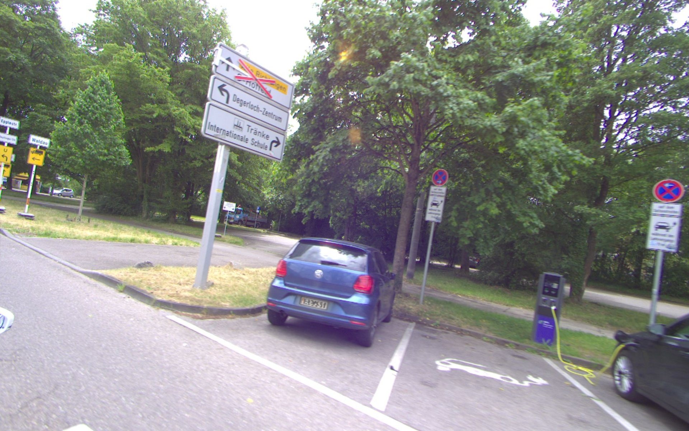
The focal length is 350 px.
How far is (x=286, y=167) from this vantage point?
8.84m

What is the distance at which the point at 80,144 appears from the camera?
50.0ft

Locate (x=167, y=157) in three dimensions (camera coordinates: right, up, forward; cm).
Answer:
(-1227, 443, 2429)

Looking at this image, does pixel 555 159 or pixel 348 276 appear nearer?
pixel 348 276

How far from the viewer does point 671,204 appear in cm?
654

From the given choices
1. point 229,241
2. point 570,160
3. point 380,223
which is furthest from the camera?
point 380,223

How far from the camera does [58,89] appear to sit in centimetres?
2561

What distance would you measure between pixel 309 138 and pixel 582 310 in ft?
37.1

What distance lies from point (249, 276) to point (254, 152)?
339cm

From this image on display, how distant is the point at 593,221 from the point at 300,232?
39679 millimetres

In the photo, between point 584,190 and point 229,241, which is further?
point 229,241

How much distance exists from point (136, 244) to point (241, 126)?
8.38 m

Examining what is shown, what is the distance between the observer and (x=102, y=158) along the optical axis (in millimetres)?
15484

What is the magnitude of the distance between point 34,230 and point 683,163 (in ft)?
64.4

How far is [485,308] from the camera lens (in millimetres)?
10838

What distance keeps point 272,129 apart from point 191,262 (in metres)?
5.35

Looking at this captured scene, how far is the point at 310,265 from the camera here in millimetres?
5046

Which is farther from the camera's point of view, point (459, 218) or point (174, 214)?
point (174, 214)

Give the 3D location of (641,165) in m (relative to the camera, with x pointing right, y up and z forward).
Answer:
(9.32, 1.82, 11.17)

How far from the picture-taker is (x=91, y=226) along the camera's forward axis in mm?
15088

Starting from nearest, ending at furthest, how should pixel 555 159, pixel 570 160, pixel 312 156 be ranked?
1. pixel 570 160
2. pixel 555 159
3. pixel 312 156

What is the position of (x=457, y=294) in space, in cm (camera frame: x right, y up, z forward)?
(420, -252, 1339)

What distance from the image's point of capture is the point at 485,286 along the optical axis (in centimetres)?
1604
